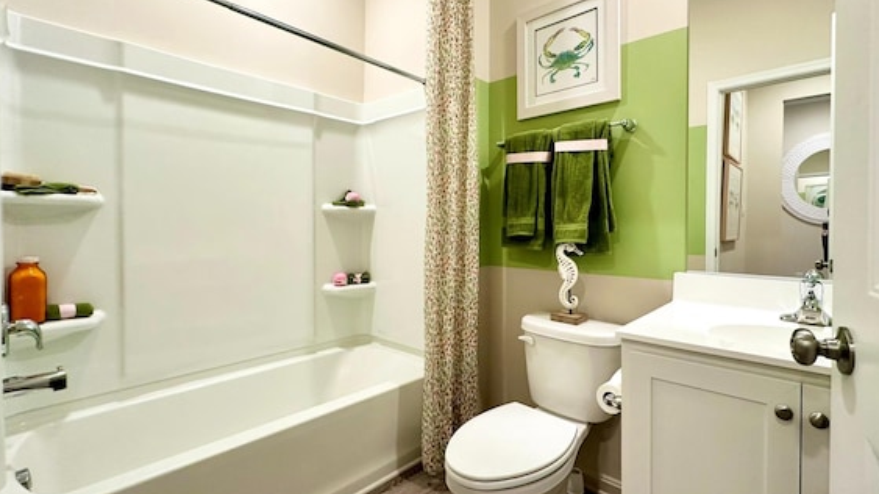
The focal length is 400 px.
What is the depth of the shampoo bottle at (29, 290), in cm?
135.1
